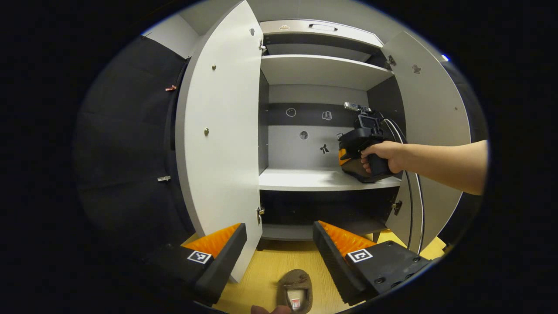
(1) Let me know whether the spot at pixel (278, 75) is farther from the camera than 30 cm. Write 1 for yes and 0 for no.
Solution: 1
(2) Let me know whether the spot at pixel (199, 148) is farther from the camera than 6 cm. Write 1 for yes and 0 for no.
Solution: 1
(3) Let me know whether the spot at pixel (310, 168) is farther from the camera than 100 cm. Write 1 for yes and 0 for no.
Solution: 0
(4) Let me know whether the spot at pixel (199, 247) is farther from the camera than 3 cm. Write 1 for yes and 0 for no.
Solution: 1
